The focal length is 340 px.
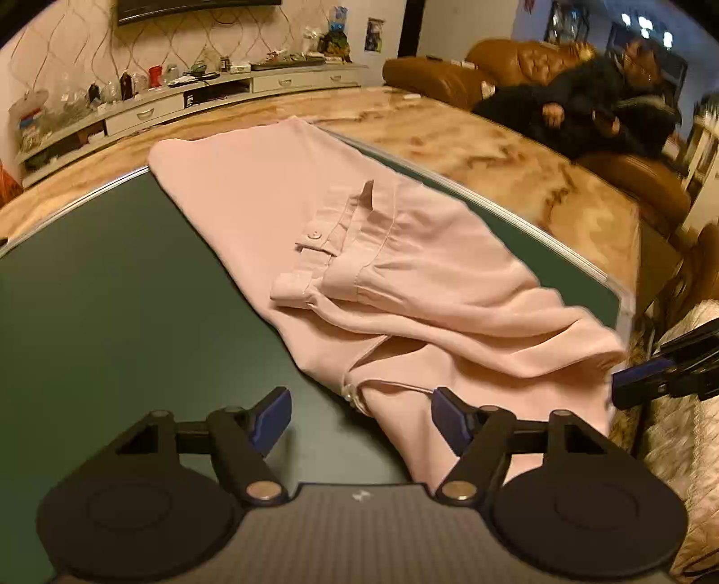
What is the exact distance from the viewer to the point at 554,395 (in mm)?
184

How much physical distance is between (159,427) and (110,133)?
6.528ft

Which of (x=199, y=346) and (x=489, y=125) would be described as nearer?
(x=199, y=346)

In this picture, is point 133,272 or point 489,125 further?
point 489,125

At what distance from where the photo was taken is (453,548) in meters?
0.04

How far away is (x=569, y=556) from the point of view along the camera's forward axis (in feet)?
0.11

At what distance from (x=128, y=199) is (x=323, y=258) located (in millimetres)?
264

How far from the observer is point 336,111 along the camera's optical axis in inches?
24.83

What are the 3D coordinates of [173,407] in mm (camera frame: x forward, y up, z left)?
(161, -55, 107)

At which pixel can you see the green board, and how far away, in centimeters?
[113, 292], 20.9 centimeters

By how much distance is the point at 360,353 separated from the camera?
0.18 metres

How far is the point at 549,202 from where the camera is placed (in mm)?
451

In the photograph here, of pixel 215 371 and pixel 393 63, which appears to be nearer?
pixel 215 371

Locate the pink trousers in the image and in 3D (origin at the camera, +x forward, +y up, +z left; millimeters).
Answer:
(405, 279), at (224, 21, -29)

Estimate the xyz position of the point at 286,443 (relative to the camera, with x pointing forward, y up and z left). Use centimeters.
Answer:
(15.9, -6.9, 3.9)

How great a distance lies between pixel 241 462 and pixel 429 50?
394.4 cm

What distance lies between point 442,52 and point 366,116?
315.3cm

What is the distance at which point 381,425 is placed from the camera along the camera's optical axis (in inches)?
6.35

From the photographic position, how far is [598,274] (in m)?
0.30
